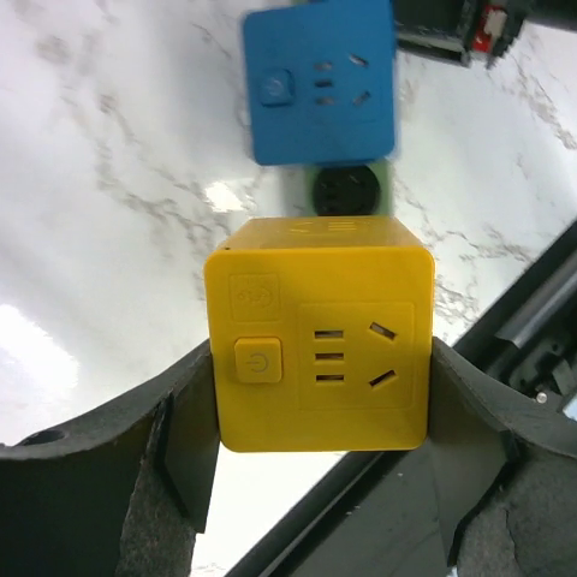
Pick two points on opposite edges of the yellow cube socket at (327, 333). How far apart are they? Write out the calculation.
Physical span ≈ 5.6 cm
Edges: (210, 335), (430, 332)
Span in pixels = √((430 − 210)² + (335 − 332)²) = 220 px
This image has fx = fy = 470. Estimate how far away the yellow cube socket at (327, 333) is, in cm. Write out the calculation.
Depth = focal length × physical span / span in pixels = 470 × 5.6 / 220 = 12.0 cm
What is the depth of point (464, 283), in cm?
33.6
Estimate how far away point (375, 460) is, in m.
0.339
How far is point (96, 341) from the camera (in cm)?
24.5
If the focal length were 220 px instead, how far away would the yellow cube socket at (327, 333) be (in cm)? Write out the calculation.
Depth = focal length × physical span / span in pixels = 220 × 5.6 / 220 = 5.6 cm
